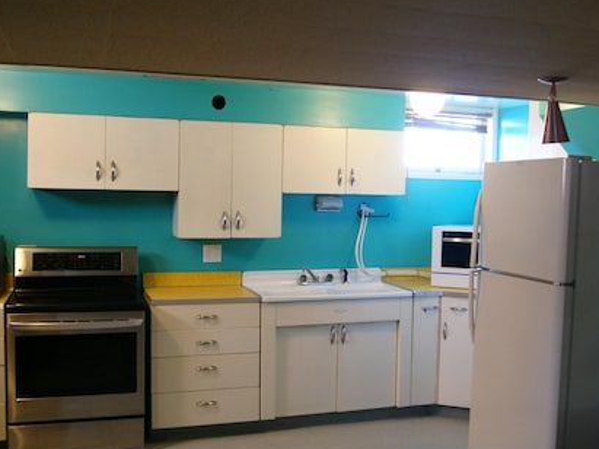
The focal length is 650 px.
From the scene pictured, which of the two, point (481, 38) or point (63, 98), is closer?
point (481, 38)

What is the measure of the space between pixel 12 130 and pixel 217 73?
219cm

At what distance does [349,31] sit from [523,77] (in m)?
0.96

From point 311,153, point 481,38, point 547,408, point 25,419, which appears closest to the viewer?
point 481,38

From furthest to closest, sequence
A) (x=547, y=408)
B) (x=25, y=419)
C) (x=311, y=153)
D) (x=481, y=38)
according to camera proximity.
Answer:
(x=311, y=153), (x=25, y=419), (x=547, y=408), (x=481, y=38)

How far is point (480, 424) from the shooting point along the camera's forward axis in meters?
3.20

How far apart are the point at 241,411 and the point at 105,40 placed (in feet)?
8.65

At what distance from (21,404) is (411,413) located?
2428 millimetres

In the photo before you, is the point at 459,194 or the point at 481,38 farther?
the point at 459,194

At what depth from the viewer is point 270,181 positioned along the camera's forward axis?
4311 millimetres

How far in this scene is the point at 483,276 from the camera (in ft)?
10.5

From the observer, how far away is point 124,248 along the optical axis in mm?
4185

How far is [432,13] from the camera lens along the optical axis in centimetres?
161

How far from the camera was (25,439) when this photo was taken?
12.0ft

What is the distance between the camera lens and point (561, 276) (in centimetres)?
270

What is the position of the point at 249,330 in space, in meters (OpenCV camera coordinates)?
(-0.30, 0.66, 4.05)

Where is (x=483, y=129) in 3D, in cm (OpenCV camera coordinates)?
(152, -79, 527)

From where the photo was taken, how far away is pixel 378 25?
176cm

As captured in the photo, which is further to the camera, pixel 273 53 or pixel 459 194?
pixel 459 194

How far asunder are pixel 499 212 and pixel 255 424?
2.10m

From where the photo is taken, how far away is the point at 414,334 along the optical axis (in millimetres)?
4313

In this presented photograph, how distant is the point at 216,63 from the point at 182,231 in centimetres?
196

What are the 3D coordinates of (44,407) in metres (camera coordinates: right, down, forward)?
(-1.40, 1.01, 3.69)
